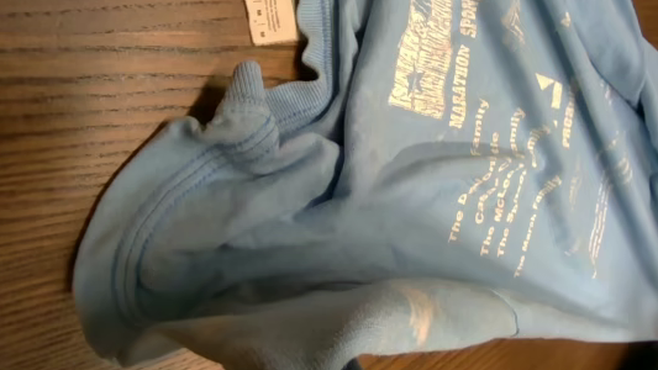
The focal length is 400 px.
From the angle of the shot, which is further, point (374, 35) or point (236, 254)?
point (374, 35)

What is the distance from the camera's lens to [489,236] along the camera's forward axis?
0.277 meters

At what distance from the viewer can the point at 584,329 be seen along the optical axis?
1.194 feet

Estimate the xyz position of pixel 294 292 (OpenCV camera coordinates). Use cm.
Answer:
(-1.6, 5.0, 18.5)

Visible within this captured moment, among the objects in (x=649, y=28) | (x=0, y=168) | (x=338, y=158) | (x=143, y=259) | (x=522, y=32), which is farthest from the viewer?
(x=649, y=28)

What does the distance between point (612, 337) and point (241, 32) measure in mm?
455

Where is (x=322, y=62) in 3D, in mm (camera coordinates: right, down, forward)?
(-3, -56, 185)

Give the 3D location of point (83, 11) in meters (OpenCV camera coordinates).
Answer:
(-0.084, -0.059, 0.134)

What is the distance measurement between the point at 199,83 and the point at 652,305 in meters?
0.542

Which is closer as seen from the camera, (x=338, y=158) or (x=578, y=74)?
(x=338, y=158)

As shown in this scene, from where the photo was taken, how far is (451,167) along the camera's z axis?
0.788ft

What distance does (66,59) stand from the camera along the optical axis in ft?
0.437

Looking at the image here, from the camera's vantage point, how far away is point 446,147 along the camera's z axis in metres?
0.243

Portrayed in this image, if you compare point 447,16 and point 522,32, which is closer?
point 447,16

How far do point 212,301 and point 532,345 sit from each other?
0.994ft

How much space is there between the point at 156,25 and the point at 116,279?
97 mm

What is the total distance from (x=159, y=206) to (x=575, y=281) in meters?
0.360

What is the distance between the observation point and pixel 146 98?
0.149 m

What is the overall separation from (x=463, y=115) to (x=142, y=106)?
7.17 inches

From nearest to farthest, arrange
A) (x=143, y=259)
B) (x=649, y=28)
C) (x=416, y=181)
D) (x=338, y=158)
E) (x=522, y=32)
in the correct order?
(x=143, y=259) < (x=338, y=158) < (x=416, y=181) < (x=522, y=32) < (x=649, y=28)

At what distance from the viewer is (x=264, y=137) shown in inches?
6.15

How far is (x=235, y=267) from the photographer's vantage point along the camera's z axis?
17.1cm

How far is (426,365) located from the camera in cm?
26.8
